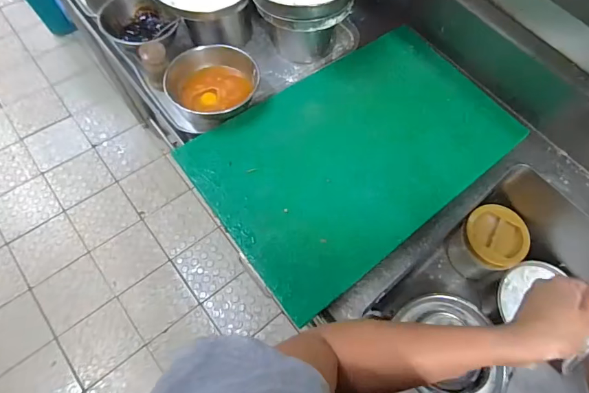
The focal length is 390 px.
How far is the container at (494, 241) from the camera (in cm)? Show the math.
Edge pixels: (447, 243), (531, 243)
Actual size ≈ 19.7 cm
Size in pixels = 531 - 447 = 84 px
Distance from the camera = focal length * actual size / size in pixels = 390 * 19.7 / 84 = 91.5 cm
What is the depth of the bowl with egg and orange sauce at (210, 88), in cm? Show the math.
Edge pixels: (162, 85), (259, 85)
Actual size ≈ 18.4 cm
Size in pixels = 259 - 162 = 97 px
Distance from the camera = focal length * actual size / size in pixels = 390 * 18.4 / 97 = 74.0 cm
